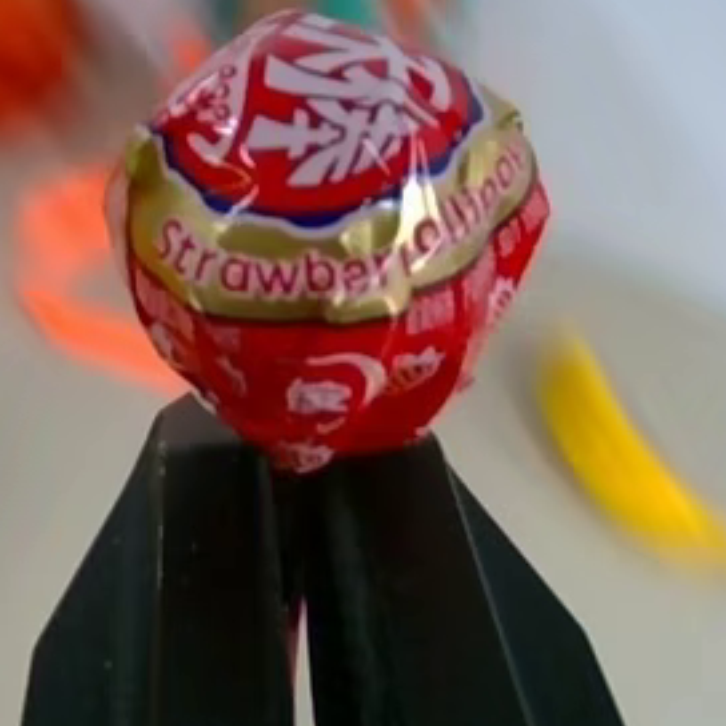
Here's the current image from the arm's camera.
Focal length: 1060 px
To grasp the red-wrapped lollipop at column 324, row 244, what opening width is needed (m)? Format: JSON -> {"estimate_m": 0.027}
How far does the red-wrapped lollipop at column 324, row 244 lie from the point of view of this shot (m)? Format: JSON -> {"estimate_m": 0.065}
